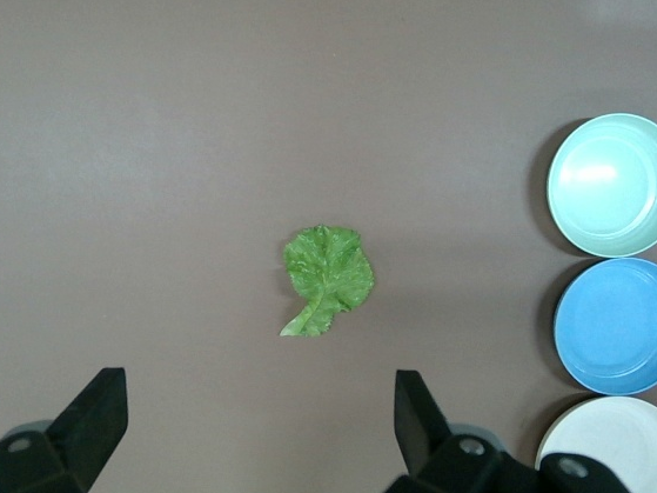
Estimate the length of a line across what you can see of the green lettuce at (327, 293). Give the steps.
Real span ~ 14.4 cm
Endpoints: (326, 331), (329, 226)
Span in pixels = sqrt((329 - 326)**2 + (331 - 226)**2) = 105 px
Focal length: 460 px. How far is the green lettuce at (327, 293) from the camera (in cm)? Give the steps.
Depth = focal length * real span / span in pixels = 460 * 14.4 / 105 = 63.1 cm
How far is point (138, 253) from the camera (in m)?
0.618
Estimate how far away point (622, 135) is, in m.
0.628
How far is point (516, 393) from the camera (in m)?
0.658
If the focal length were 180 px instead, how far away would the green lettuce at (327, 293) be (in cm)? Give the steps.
Depth = focal length * real span / span in pixels = 180 * 14.4 / 105 = 24.7 cm
